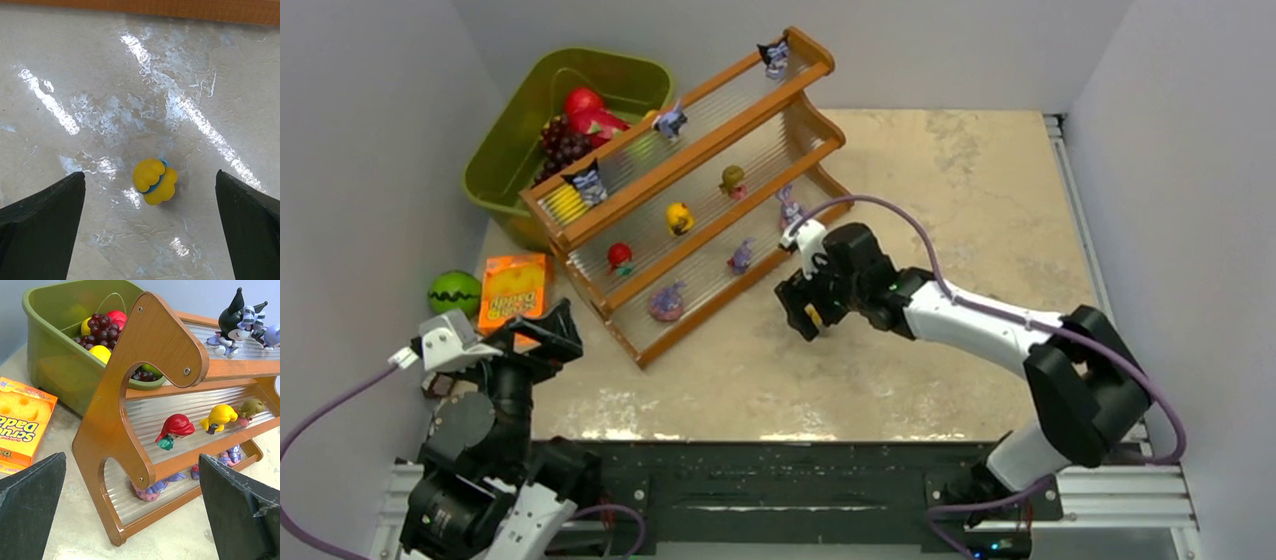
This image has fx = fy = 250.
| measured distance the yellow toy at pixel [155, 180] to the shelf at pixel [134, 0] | 0.131 m. |
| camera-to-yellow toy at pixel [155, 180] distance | 0.166 m. |
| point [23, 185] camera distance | 0.229 m. |
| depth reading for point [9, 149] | 0.229 m. |
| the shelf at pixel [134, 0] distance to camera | 0.187 m. |
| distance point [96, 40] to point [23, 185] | 0.142 m. |
